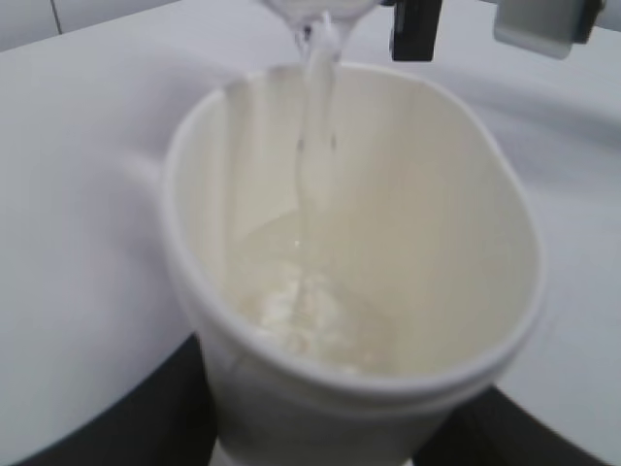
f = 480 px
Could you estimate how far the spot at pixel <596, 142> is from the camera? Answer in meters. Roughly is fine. about 0.31 meters
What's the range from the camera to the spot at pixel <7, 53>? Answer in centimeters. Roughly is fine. about 36 centimeters
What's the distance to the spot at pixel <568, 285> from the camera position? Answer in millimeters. about 202 millimeters
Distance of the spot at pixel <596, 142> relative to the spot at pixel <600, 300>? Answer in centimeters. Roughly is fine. about 15 centimeters
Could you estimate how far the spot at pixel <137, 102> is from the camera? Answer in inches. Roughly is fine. about 12 inches
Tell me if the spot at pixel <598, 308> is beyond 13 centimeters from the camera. yes
